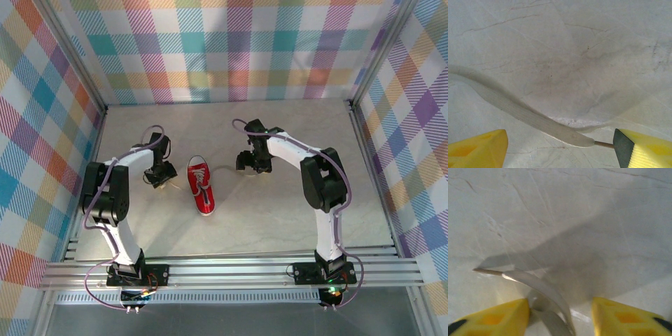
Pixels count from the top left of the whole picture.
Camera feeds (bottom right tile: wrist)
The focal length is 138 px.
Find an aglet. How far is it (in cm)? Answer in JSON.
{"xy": [484, 271], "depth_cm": 8.3}
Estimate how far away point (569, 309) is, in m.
0.10
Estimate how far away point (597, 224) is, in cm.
8.0
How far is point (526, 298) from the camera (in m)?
0.09
